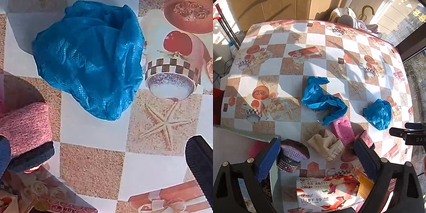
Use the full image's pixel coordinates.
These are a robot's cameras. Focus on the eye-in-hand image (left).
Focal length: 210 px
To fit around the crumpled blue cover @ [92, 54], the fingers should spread 75 mm.
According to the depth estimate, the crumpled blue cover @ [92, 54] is 141 mm from the camera.
